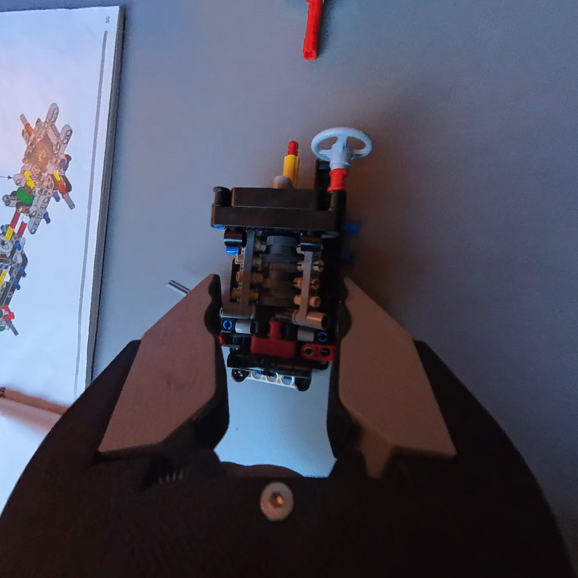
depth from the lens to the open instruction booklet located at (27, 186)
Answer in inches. 7.4 in
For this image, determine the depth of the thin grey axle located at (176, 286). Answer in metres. 0.172 m
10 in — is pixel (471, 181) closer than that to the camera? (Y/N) Y
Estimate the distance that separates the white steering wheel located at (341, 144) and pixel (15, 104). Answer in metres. 0.226 m
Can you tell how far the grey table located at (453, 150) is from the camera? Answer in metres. 0.147 m
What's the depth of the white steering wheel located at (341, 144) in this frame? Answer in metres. 0.113 m
